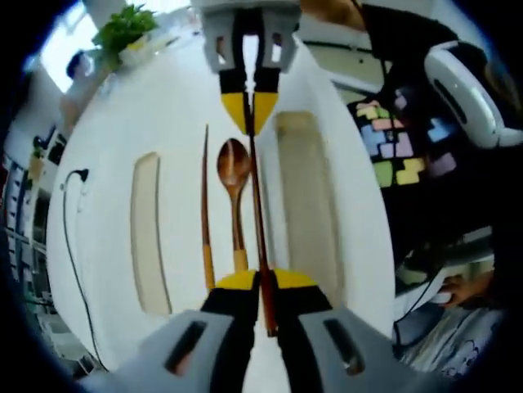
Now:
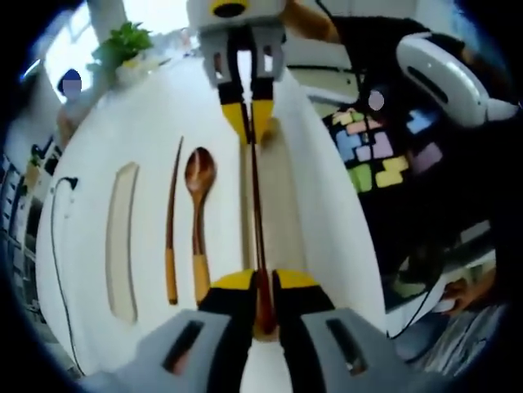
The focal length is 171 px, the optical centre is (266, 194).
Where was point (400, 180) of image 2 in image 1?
[417, 180]
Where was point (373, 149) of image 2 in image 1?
[395, 147]
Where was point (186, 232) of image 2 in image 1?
[224, 228]
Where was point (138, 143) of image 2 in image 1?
[156, 130]
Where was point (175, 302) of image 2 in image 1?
hidden
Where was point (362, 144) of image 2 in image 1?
[386, 141]
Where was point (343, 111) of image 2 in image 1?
[367, 103]
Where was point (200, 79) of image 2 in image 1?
hidden
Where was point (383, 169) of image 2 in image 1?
[403, 167]
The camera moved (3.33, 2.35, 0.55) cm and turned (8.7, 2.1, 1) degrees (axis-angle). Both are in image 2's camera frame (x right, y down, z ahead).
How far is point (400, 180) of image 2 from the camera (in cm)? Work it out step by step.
In image 1: (417, 180)
Lens distortion: too large to triangulate
Depth ≈ 18.7 cm
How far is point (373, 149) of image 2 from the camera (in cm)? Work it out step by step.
In image 1: (395, 147)
Lens distortion: too large to triangulate
Depth ≈ 21.6 cm
